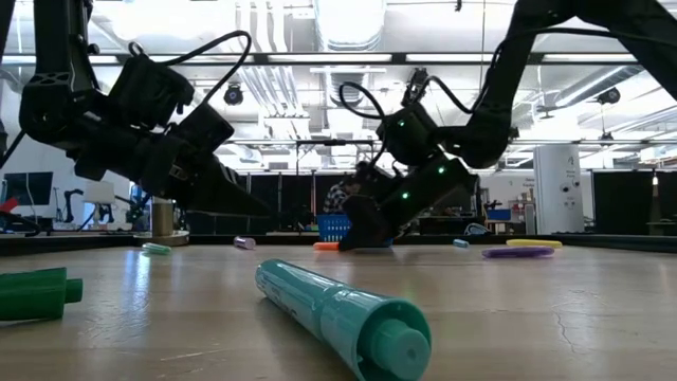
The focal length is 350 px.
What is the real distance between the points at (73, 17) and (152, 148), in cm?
24.0
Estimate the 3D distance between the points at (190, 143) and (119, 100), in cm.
13.6
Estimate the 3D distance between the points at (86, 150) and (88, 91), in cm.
6.3
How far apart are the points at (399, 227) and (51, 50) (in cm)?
46.0
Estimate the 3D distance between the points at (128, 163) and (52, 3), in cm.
20.8
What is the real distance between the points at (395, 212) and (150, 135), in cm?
31.4
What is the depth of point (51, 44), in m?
0.38
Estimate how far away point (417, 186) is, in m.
0.47
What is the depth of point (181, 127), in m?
0.38
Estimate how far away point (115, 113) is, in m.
0.39
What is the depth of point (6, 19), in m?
0.41
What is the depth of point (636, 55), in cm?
42.9
